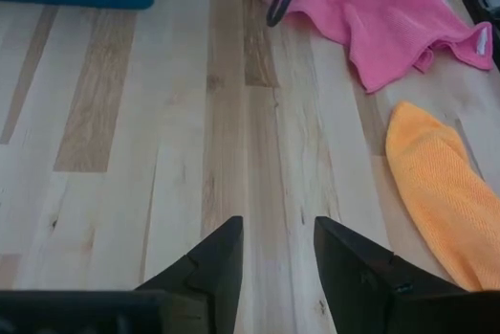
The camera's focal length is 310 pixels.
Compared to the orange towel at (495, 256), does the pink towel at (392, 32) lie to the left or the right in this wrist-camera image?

left

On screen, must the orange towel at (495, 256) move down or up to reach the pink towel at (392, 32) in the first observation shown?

up

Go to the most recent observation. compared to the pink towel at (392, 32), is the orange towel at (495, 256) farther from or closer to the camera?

closer

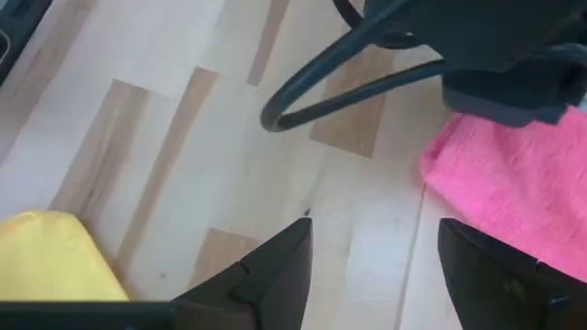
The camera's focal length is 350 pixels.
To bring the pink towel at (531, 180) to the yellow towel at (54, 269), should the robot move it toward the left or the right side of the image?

left

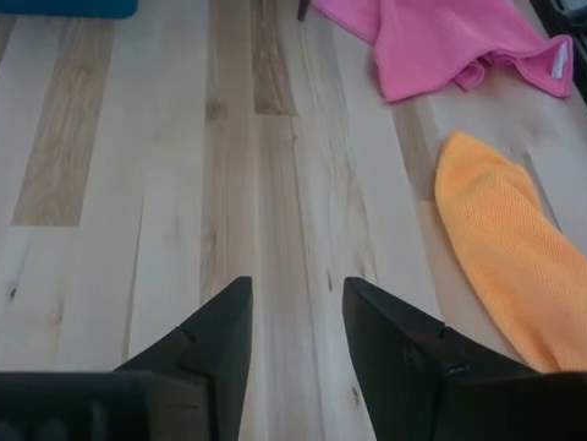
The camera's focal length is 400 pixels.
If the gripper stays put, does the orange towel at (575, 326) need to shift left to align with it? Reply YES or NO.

YES

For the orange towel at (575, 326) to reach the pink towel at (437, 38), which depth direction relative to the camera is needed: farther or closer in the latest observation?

farther

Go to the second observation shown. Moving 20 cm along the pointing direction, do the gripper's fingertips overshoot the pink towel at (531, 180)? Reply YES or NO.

YES

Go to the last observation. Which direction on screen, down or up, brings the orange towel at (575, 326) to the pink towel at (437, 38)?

up

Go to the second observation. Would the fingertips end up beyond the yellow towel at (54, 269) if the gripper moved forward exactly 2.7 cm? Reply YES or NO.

NO

